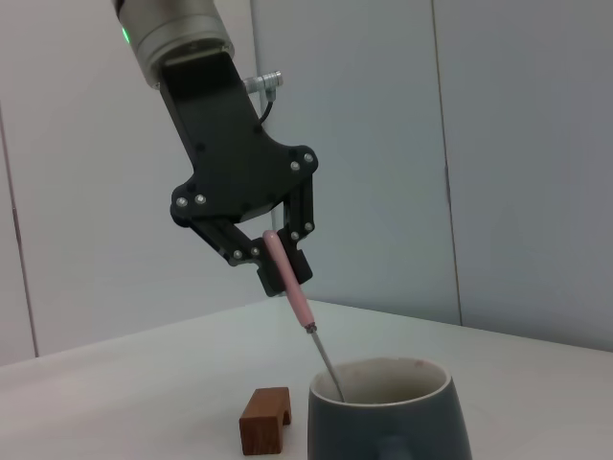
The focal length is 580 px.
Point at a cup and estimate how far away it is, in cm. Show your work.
Position in the image: (400, 412)
Edges: (309, 409), (460, 409)
Apparent span = 460 - 309 = 151 px
True span ≈ 8.0 cm
Depth = focal length · true span / apparent span = 580 · 8.0 / 151 = 30.7 cm
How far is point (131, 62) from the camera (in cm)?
87.9
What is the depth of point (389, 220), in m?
0.839
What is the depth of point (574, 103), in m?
0.607
